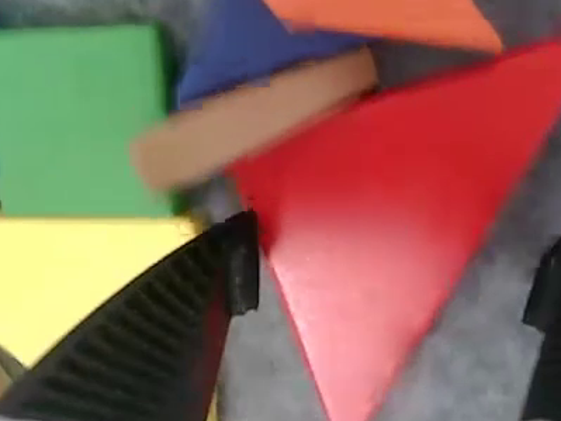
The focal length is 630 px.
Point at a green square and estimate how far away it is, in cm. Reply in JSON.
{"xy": [72, 93], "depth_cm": 11.8}
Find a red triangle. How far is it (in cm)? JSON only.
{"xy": [374, 203], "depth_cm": 11.4}
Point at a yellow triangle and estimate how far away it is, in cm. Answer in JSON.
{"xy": [26, 276], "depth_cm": 12.8}
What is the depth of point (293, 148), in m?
0.115
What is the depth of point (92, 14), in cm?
12.3
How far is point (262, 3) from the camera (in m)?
0.108
